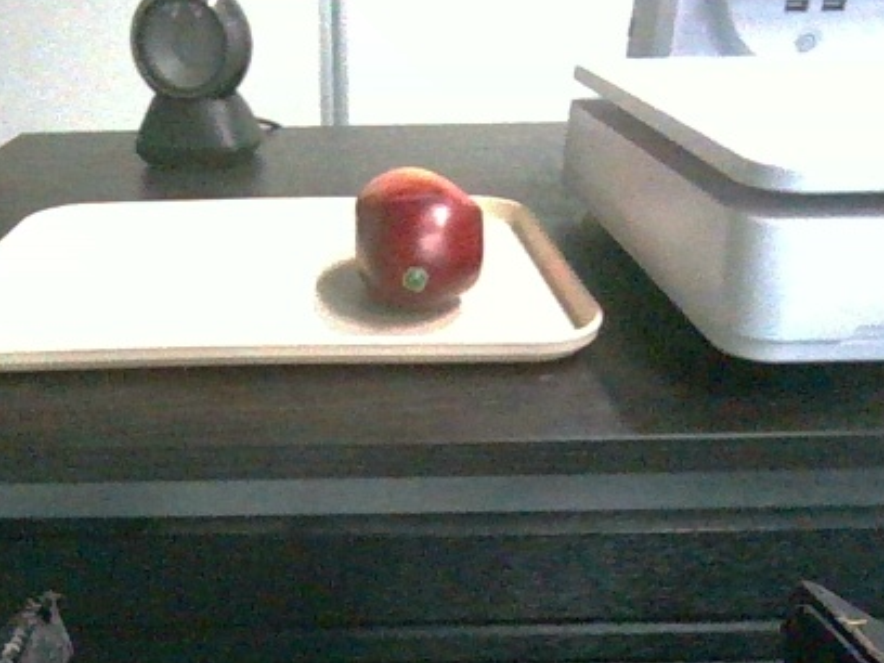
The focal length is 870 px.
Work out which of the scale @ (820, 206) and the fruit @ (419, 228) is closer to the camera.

the scale

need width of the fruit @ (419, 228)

5.7cm

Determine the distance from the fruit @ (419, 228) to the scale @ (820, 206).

15.4cm

